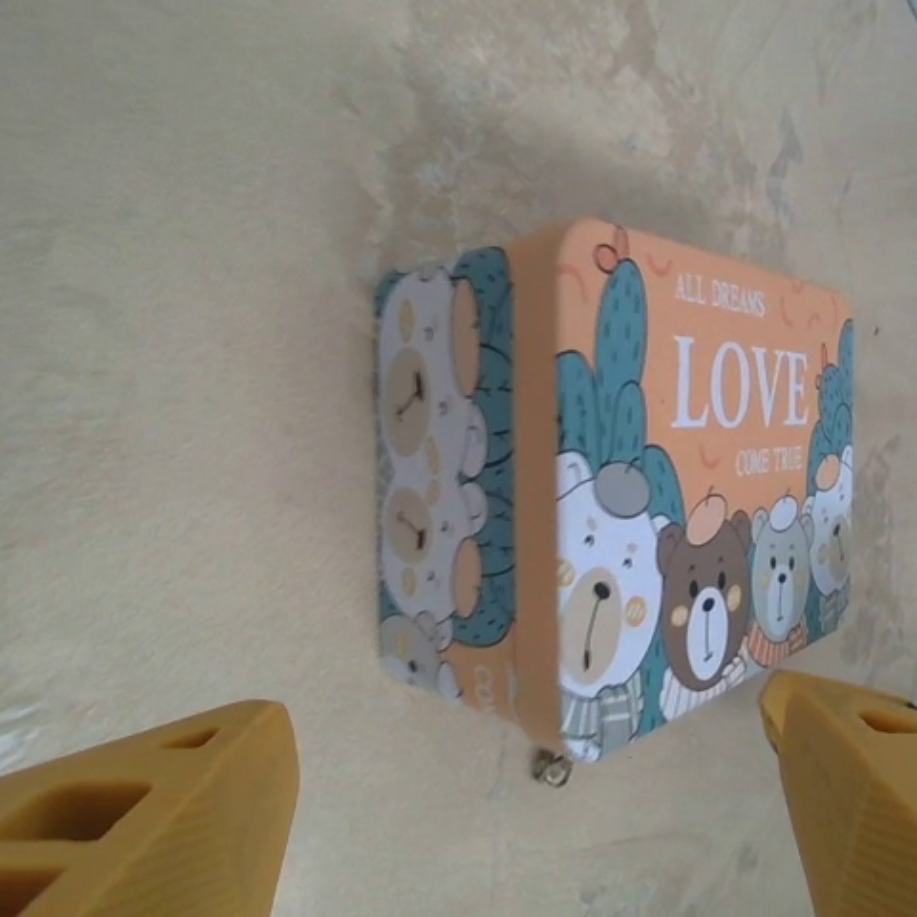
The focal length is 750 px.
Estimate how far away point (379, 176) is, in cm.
21.5
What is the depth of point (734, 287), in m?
0.22
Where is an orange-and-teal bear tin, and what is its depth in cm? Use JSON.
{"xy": [616, 405], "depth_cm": 17.8}
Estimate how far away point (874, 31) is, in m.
0.49
